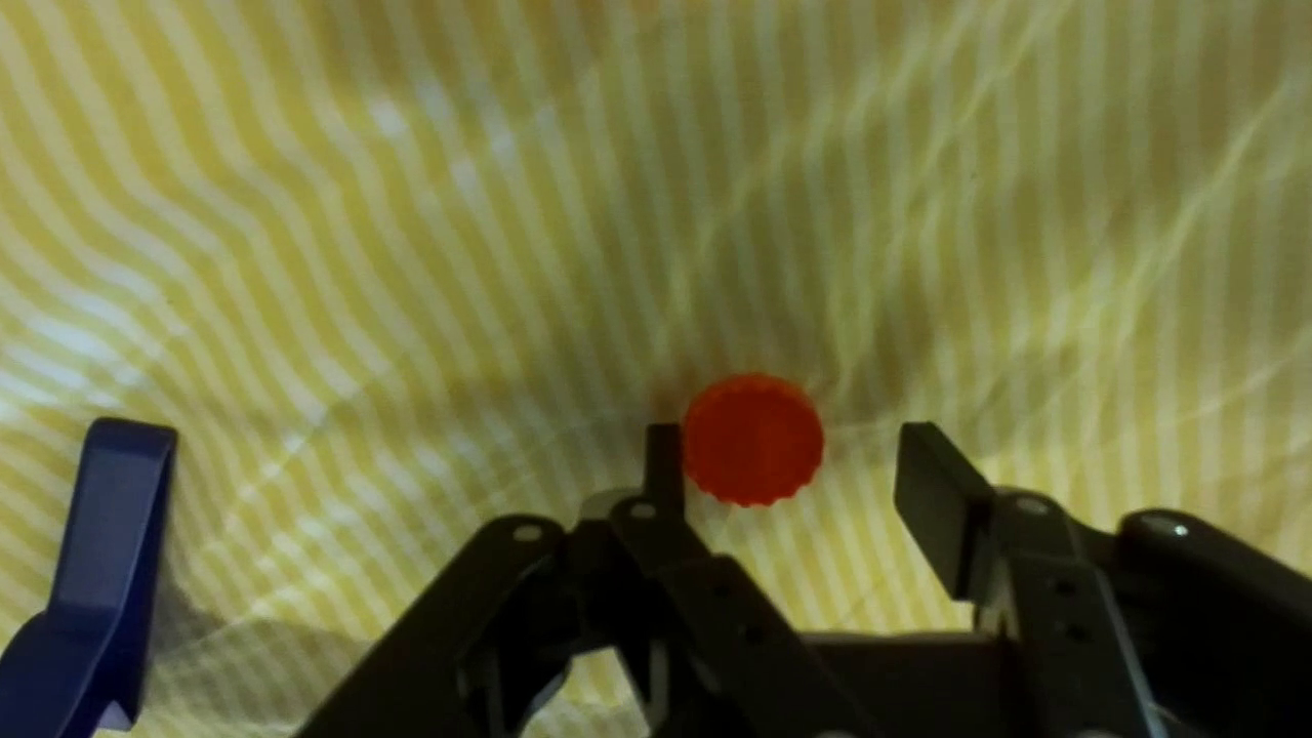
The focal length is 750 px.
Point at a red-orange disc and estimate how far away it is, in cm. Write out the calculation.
Position in the image: (753, 434)
Edge pixels: (751, 374), (755, 503)
Span in pixels = √((755 − 751)² + (503 − 374)²) = 129 px
Physical span ≈ 2.9 cm
Distance = focal length × physical span ÷ span in pixels = 750 × 2.9 ÷ 129 = 16.9 cm
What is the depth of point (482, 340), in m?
0.151
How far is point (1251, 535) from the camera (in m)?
0.184
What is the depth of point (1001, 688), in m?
0.088
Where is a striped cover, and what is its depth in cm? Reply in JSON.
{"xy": [407, 229], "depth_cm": 13.7}
